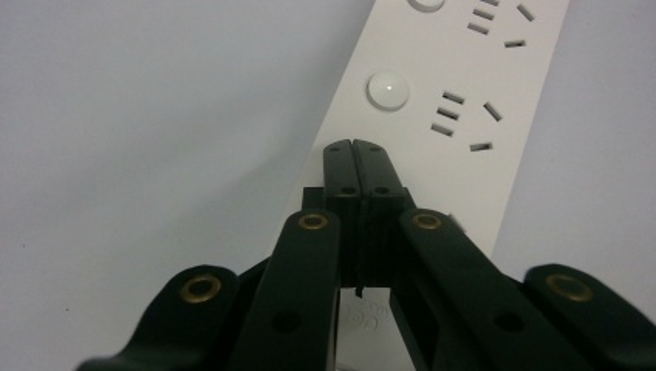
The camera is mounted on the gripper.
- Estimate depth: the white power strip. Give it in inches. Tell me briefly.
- Roughly 4.7 in from the viewpoint.
